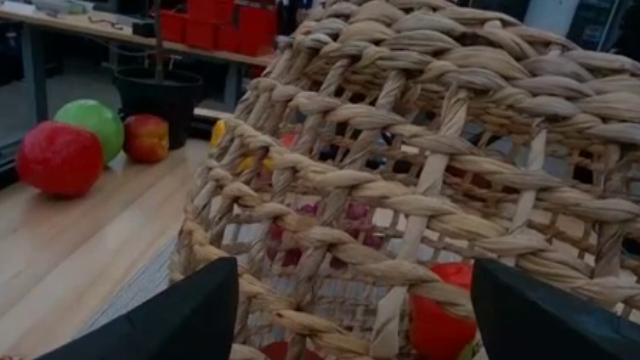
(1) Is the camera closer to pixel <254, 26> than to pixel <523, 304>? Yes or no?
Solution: no
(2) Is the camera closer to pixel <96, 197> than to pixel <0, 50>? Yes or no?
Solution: yes
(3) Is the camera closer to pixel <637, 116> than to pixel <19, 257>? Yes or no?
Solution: yes
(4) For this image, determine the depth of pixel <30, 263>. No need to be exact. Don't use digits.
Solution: three hundred ninety-three millimetres
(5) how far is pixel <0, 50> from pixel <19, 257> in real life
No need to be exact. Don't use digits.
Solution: three thousand six hundred fifty-nine millimetres
